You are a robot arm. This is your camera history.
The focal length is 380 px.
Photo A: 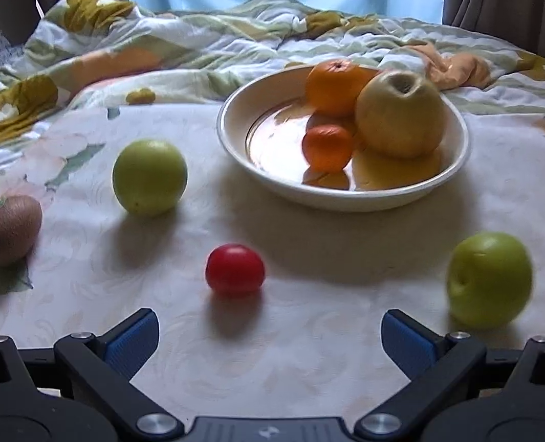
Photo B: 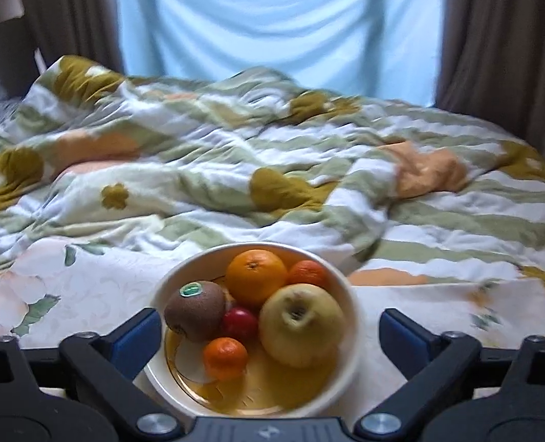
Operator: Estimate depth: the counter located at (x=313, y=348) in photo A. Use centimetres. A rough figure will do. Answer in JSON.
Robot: {"value_cm": 19}
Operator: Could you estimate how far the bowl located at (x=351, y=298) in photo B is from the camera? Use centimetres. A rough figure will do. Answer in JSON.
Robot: {"value_cm": 33}
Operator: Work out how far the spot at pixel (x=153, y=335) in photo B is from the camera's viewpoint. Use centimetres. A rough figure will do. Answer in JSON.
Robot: {"value_cm": 12}
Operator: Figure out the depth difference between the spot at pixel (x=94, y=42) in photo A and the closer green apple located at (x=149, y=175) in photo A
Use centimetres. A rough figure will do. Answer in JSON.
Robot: {"value_cm": 66}
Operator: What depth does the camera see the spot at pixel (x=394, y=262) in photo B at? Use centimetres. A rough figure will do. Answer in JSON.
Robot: {"value_cm": 65}
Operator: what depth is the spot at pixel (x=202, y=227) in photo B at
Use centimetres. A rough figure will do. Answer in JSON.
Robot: {"value_cm": 74}
